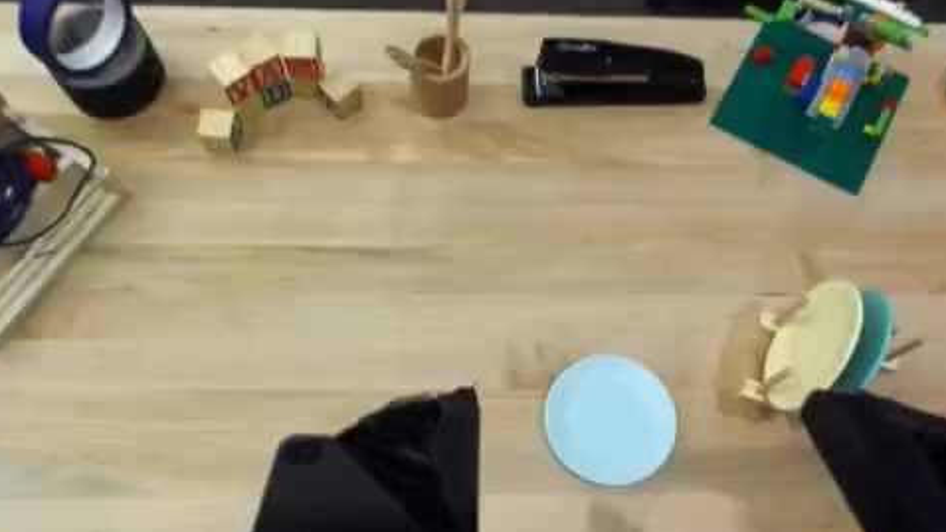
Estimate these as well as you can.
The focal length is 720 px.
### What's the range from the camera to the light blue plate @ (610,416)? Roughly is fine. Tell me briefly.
Close to 629 mm.

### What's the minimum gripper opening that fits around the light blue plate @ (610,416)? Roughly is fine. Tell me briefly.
114 mm

